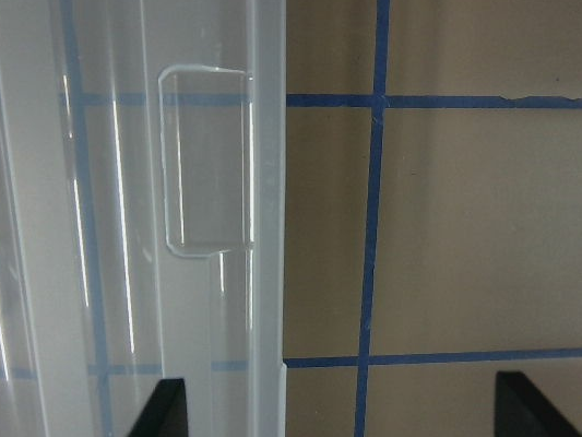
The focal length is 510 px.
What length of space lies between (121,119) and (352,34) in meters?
0.192

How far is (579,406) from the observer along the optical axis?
514 mm

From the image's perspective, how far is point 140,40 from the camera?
383mm

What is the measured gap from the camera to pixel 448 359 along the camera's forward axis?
1.596 feet

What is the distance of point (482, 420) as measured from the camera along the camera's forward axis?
510mm

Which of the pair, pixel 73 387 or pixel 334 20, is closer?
pixel 334 20

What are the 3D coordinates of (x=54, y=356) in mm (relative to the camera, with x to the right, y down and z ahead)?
(-210, 122, 456)

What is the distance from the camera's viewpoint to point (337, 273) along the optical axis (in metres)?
0.452

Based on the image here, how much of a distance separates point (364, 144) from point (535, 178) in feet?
0.510

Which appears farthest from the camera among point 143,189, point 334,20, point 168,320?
point 168,320

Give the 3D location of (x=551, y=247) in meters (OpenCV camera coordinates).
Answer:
(0.237, 0.026, 0.458)

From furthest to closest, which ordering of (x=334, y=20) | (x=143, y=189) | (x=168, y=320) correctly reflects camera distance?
(x=168, y=320) > (x=143, y=189) > (x=334, y=20)

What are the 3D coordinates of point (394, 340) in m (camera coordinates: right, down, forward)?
(0.097, 0.114, 0.476)

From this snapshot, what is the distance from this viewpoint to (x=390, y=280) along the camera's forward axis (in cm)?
45.7

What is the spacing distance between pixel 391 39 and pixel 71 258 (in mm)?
317

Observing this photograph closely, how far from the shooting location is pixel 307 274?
17.71 inches

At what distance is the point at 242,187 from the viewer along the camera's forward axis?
0.422 m

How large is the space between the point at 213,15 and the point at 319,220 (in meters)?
0.184

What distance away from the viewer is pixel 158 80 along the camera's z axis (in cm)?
39.3

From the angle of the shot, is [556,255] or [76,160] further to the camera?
[556,255]

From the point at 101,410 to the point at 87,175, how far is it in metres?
0.222

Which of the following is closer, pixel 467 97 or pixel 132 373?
pixel 467 97

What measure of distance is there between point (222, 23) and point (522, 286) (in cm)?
35.1
